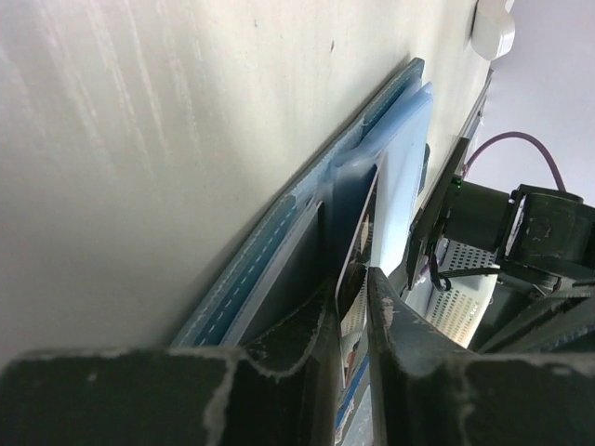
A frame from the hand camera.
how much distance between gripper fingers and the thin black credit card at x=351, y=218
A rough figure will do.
3 centimeters
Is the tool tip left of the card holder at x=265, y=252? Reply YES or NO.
NO
